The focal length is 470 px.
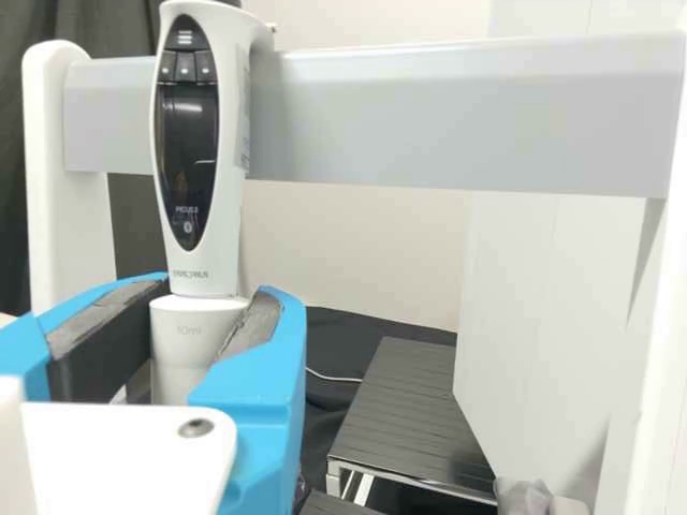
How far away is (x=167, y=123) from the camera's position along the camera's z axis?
0.112 meters

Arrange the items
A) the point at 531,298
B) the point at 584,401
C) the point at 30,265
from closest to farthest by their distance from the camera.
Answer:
the point at 30,265
the point at 584,401
the point at 531,298

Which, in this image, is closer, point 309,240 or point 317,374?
point 317,374

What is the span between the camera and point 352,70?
0.174m

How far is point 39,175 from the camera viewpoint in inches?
8.88

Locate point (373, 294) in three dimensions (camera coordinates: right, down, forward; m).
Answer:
(0.055, 0.082, 1.019)

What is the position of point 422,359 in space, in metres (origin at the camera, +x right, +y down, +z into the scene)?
(0.107, 0.149, 0.674)

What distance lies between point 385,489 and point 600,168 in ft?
1.341

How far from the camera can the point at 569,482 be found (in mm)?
293

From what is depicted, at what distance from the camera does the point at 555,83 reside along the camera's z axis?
0.154 metres

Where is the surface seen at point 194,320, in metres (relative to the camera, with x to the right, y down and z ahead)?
(-0.038, 0.016, 0.116)

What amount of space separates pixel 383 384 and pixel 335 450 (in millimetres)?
136

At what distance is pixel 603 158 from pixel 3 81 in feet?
3.113

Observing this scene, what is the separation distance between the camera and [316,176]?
7.40 inches

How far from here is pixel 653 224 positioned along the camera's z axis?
0.517 ft

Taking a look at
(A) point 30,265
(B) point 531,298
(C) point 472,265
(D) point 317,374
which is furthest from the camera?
(D) point 317,374

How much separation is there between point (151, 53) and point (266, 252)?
0.478 m

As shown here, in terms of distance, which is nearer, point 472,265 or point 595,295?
point 595,295

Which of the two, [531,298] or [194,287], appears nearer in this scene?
[194,287]

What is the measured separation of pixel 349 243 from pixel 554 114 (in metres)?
0.862

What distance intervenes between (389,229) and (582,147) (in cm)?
81.2

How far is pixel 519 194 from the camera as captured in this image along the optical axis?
355 mm

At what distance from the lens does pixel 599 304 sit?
0.848 ft
